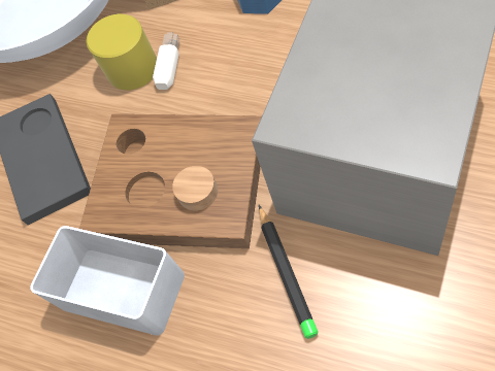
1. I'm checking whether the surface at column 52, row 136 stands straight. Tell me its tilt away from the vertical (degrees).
90
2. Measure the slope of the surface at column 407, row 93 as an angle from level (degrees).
0
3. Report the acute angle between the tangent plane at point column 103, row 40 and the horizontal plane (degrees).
0
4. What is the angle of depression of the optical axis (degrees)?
60
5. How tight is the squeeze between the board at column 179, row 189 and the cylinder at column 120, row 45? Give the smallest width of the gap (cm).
3.5
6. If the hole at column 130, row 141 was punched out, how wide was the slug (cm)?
2.3
